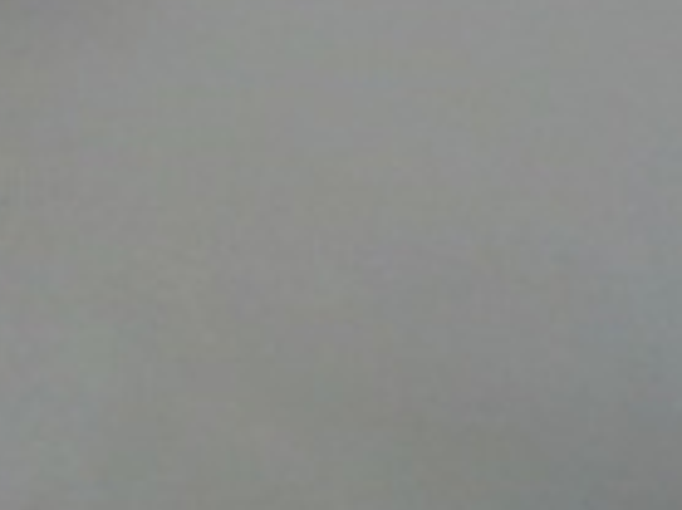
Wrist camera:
The camera is separated from pixel (375, 22) by 265 millimetres.
The additional distance from the camera to pixel (434, 36), beyond pixel (100, 404), is 81 millimetres.
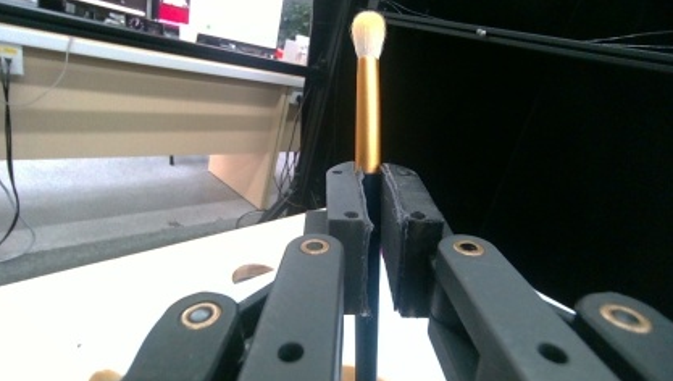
The camera is separated from pixel (304, 157) by 1415 millimetres.
The additional distance from the camera to pixel (250, 13), beyond pixel (409, 52), is 673 millimetres.
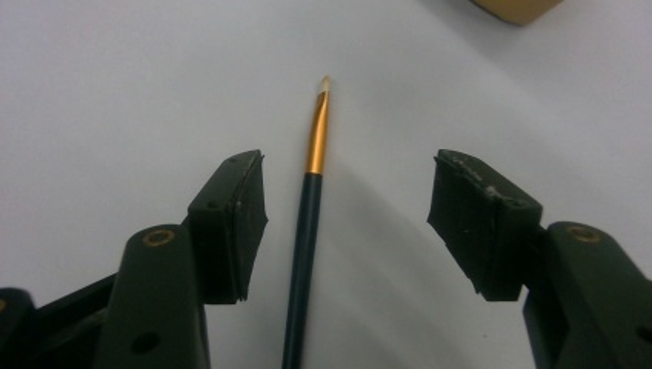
The camera is separated from pixel (269, 28) by 151 millimetres.
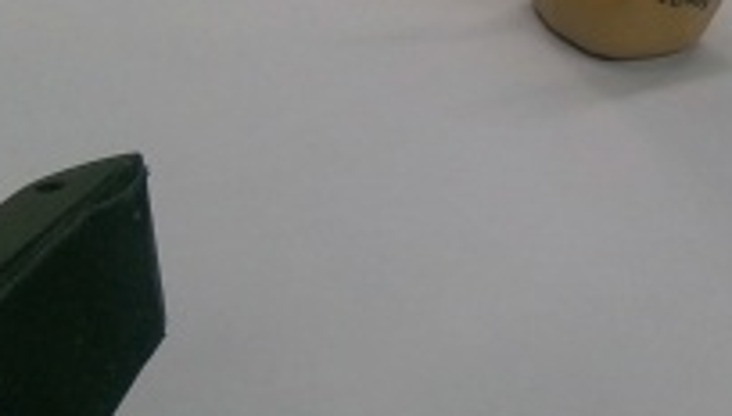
The camera is separated from pixel (690, 181) by 260 millimetres.
